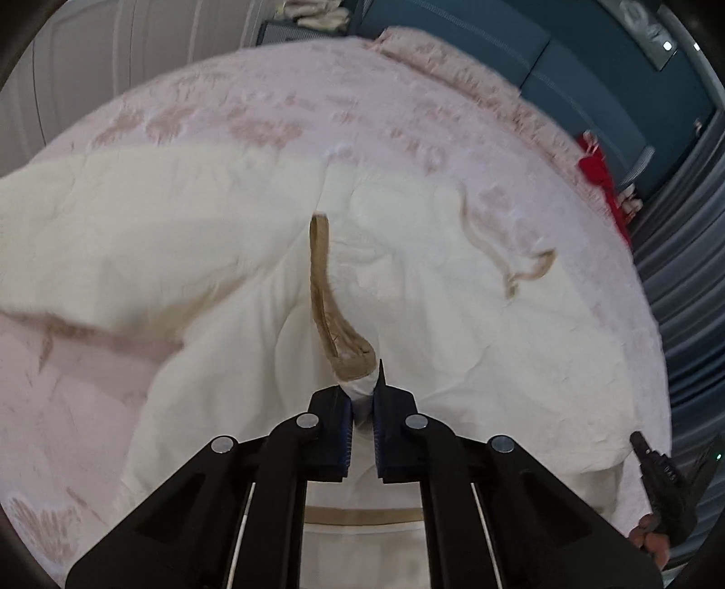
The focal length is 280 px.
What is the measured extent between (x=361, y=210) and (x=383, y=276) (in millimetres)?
66

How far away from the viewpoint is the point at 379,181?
0.27m

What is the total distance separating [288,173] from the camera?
23.1 centimetres

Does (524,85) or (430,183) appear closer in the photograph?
(430,183)

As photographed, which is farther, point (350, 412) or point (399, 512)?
point (399, 512)

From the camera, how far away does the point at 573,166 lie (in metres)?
0.92

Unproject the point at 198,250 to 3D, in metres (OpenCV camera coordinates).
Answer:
(-0.101, -0.027, 0.150)

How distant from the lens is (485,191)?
0.42 meters

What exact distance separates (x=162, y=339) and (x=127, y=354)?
1.59 inches

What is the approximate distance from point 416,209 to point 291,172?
4.97 inches

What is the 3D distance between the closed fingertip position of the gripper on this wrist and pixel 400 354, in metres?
0.06

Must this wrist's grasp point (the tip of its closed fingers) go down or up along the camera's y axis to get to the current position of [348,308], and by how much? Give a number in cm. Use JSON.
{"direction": "up", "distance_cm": 2.5}

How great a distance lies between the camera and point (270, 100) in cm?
32.6

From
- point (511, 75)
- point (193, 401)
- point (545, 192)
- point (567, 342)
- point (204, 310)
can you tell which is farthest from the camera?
point (511, 75)

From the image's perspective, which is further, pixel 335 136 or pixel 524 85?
pixel 524 85

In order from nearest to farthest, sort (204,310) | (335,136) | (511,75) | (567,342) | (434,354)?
(204,310)
(434,354)
(567,342)
(335,136)
(511,75)

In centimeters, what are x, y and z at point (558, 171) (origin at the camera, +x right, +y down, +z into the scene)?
(84.7, -52.7, 90.2)

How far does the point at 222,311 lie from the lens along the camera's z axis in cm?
14.8

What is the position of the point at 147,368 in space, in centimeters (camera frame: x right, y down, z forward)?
(-13.6, 4.7, 13.4)

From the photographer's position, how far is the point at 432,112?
0.55 m

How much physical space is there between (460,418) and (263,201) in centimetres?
22.0

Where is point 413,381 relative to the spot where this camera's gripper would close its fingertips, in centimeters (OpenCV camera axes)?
(3.5, 2.5, 5.1)

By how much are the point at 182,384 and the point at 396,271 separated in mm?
169

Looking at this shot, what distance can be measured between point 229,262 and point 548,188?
0.85 m

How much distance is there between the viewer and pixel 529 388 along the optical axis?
220 mm

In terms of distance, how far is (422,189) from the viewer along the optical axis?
28.7 cm

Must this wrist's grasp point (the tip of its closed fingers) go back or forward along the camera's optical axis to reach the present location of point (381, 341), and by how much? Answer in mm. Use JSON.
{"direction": "forward", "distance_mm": 54}
